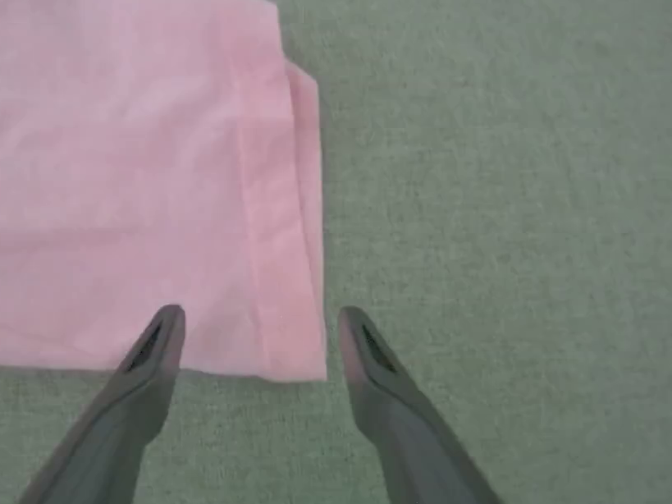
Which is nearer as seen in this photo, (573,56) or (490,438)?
(490,438)

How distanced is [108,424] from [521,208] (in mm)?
149

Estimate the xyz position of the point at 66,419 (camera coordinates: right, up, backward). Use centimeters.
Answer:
(-7.7, -4.9, -10.4)

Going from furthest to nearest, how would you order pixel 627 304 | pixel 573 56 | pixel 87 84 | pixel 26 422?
pixel 573 56
pixel 627 304
pixel 87 84
pixel 26 422

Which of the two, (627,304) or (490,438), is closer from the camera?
(490,438)

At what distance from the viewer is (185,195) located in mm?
123

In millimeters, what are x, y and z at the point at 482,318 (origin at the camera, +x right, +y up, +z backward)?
(47, -22, -143)

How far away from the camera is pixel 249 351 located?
11.9 cm

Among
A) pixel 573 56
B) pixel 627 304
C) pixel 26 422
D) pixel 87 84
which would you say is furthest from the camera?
pixel 573 56

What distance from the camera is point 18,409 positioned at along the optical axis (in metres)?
0.101

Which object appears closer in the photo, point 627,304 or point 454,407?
point 454,407

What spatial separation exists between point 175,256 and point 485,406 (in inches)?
4.25

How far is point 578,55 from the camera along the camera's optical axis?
7.67 inches

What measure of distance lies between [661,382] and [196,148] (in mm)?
174

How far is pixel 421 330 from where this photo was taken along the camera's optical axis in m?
0.137

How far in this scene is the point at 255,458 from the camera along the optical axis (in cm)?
11.3

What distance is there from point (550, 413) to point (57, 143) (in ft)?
0.590

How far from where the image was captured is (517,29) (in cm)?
19.1

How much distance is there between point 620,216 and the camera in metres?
0.170

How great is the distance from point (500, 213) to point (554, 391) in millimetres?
62

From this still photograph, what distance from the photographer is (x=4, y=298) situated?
10.4 centimetres

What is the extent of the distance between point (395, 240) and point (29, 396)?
0.409 feet

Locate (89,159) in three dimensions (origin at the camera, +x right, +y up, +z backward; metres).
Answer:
(-0.077, 0.030, -0.117)
